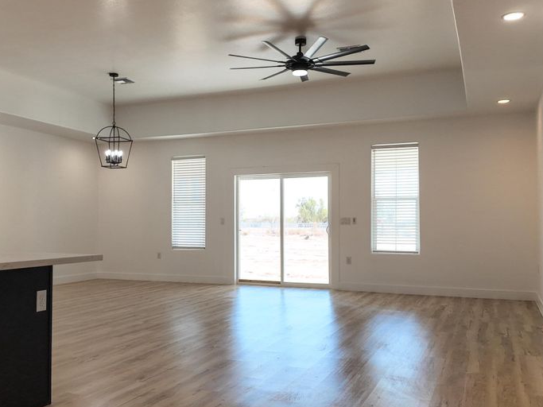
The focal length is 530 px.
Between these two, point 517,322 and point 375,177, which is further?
point 375,177

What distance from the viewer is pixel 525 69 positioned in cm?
552

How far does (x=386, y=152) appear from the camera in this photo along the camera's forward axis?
8.51 meters

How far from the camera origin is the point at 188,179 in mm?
9861

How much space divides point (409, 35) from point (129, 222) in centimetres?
643

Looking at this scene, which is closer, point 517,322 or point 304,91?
point 517,322

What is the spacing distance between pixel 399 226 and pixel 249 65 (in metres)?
3.47

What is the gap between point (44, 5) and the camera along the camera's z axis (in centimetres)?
509

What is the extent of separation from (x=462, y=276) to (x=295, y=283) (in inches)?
107

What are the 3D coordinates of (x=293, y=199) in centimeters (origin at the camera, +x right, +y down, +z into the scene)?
(38, -6, 920)

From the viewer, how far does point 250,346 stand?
4.76 metres

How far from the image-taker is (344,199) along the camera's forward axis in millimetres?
8710

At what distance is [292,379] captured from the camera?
3763 millimetres

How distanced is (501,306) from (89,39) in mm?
6210

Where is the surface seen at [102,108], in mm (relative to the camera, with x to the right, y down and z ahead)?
(-3094, -1733, 9503)

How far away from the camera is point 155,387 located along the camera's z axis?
3.53 meters

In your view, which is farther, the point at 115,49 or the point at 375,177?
the point at 375,177

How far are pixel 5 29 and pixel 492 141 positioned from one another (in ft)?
21.8

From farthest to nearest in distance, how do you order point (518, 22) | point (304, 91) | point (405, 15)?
point (304, 91) → point (405, 15) → point (518, 22)

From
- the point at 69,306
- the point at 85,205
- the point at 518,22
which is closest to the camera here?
the point at 518,22

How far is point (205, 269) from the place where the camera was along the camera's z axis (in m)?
9.62

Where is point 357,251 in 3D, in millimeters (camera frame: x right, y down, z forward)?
(1395, 785, 8611)

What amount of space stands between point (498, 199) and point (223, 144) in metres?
4.67
